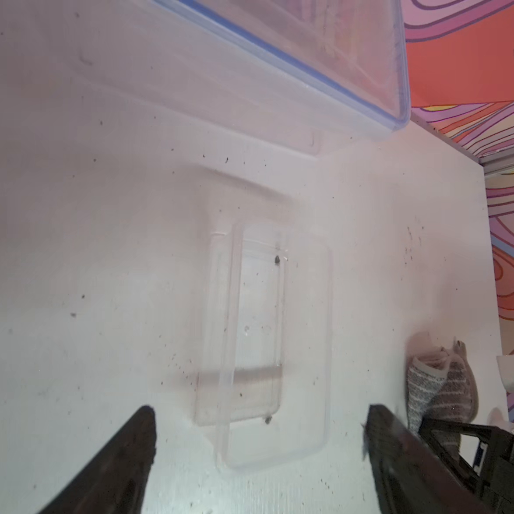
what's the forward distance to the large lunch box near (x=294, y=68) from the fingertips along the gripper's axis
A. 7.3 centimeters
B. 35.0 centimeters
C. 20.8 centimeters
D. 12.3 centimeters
D
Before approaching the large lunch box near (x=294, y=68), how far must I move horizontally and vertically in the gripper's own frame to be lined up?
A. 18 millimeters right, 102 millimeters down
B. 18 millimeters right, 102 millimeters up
B
